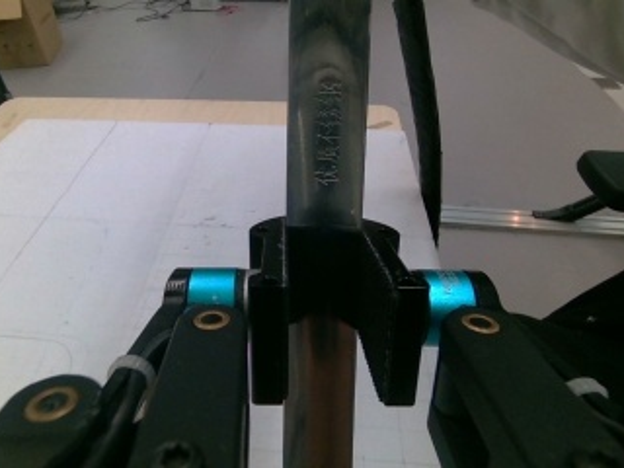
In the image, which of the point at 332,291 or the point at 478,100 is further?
the point at 478,100

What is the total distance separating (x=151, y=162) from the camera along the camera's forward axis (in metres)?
0.473

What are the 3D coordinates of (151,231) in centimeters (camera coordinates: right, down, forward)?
(-15.3, -0.3, 39.1)

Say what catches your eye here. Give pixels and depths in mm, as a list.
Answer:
- shaft (324, 195): 99 mm

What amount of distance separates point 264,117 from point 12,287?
0.366 meters

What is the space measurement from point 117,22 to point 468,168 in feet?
8.306

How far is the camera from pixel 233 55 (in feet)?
7.700

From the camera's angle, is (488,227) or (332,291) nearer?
(332,291)

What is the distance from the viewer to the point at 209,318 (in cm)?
7.1

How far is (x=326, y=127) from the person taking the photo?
9.9 centimetres

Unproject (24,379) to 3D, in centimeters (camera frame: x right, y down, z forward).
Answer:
(-20.1, 10.2, 27.8)

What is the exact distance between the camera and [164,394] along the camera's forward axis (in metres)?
0.053

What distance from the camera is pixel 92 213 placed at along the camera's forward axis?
406mm

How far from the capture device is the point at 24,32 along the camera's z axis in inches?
82.74

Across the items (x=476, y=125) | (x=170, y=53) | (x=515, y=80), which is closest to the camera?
(x=476, y=125)

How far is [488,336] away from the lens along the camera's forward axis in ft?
0.226

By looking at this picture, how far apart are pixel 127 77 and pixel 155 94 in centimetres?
28.8
